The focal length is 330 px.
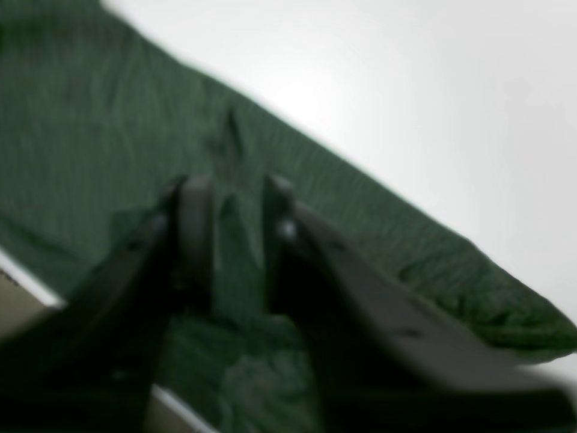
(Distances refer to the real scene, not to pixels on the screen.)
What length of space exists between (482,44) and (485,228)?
104 mm

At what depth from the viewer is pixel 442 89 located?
0.192 metres

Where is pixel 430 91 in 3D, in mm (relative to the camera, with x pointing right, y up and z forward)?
(78, 69, 191)

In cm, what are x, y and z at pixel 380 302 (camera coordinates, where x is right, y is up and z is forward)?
(1.8, -1.7, 6.7)

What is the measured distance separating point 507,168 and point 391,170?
72mm

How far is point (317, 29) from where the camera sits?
17.5 cm

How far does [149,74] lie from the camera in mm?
152

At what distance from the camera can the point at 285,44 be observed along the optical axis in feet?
0.570

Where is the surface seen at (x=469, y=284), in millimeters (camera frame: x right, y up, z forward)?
(100, -38, 195)

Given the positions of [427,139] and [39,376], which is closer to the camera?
[39,376]

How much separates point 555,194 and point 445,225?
7.6 cm

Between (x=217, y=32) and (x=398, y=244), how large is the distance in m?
0.146

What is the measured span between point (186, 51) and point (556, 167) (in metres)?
0.223

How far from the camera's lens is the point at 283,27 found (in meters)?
0.172

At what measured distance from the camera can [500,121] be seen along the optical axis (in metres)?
0.202

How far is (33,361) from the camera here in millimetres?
45

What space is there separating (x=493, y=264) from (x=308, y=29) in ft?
0.557

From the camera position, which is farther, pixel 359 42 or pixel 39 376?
pixel 359 42

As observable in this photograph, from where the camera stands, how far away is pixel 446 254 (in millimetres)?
192

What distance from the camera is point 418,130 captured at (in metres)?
0.194
